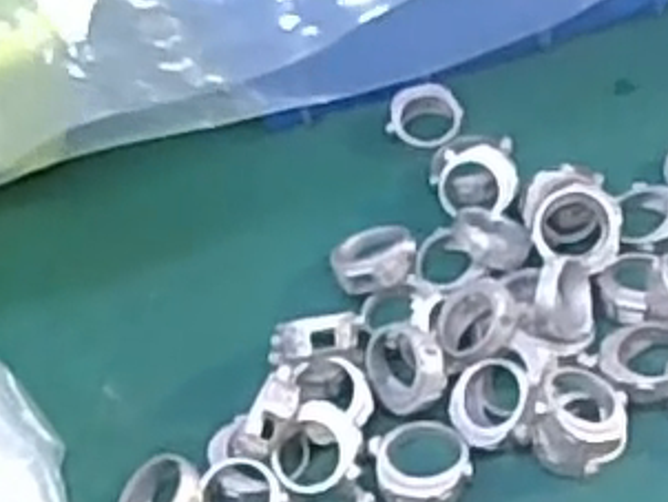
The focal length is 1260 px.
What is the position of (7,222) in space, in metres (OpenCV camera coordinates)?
(-0.110, -0.010, 0.438)

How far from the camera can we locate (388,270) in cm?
39.9

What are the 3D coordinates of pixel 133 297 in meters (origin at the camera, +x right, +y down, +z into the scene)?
(-0.068, 0.016, 0.436)

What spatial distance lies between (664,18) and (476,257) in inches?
5.71

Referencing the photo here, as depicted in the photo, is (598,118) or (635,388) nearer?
(635,388)

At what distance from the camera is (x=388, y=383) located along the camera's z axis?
1.255 ft

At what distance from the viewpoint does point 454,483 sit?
0.35m

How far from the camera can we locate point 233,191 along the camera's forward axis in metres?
0.45

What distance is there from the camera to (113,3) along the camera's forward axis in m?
0.41

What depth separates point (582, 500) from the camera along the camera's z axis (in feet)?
1.16

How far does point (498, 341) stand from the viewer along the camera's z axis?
366mm

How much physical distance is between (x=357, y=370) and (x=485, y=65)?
0.14 meters

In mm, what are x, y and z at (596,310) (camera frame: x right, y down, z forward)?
(80, 18, 383)

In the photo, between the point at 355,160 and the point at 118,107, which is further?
the point at 355,160

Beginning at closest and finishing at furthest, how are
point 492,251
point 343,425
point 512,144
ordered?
point 343,425 < point 492,251 < point 512,144

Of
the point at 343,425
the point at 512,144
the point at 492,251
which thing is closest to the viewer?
the point at 343,425

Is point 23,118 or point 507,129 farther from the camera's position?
point 507,129

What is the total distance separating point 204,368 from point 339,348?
0.202 feet

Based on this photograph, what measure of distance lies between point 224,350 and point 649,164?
6.15 inches

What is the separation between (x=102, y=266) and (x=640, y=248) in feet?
0.60

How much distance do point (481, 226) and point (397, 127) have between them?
59mm

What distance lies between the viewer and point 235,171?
1.498ft

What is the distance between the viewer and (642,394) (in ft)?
1.19
